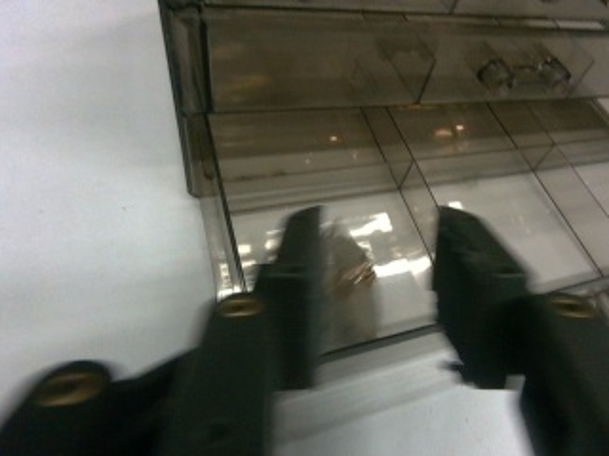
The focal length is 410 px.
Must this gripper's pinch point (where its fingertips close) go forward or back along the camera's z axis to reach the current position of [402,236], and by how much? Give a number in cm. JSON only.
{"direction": "forward", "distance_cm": 5.0}

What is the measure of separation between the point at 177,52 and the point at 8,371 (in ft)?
0.323

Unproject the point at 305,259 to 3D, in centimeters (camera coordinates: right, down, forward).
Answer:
(0.0, 0.6, 8.0)

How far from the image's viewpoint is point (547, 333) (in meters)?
0.060

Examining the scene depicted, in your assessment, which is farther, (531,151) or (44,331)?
(531,151)

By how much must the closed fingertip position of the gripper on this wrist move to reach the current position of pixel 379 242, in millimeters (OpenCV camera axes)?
(10, -2, 47)

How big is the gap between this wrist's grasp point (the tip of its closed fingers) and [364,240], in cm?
4.7

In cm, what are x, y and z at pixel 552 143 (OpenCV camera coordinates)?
(12.5, -4.3, 19.7)

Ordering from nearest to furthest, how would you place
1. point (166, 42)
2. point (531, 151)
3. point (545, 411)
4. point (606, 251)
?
point (545, 411) → point (166, 42) → point (606, 251) → point (531, 151)

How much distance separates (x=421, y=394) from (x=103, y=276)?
0.356 feet

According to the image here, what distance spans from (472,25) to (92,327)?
14.9 centimetres

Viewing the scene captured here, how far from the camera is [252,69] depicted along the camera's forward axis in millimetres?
120

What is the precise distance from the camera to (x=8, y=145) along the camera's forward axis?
16.4cm

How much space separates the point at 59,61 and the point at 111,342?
0.452 feet

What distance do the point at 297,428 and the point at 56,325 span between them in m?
0.078

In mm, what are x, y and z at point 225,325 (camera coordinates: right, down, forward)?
(-12, 15, 66)

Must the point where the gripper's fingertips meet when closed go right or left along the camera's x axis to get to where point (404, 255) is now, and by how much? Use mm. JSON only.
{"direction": "right", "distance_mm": 19}

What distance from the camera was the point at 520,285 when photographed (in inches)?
2.80

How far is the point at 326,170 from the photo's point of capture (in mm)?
174

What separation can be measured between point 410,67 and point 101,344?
128 mm

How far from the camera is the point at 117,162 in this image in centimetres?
16.6

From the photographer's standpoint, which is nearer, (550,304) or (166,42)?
(550,304)

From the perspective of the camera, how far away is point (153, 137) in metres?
0.175

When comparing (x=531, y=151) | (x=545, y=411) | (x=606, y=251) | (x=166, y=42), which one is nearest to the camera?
(x=545, y=411)

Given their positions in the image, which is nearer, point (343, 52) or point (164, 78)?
point (343, 52)

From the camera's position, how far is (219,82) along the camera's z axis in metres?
0.121

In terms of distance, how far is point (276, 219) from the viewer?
16.1cm
